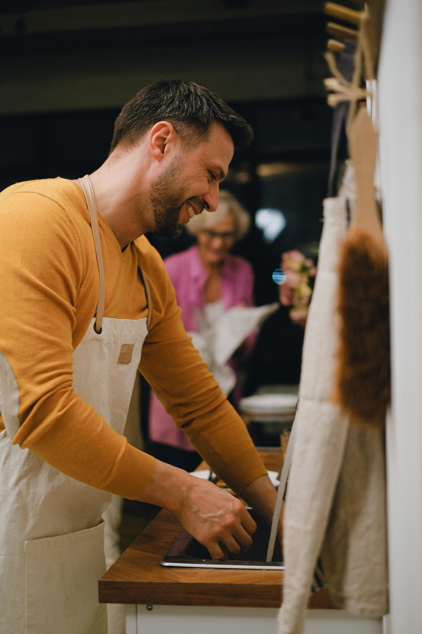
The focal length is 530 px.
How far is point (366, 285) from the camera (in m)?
0.555
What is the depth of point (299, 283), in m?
2.455
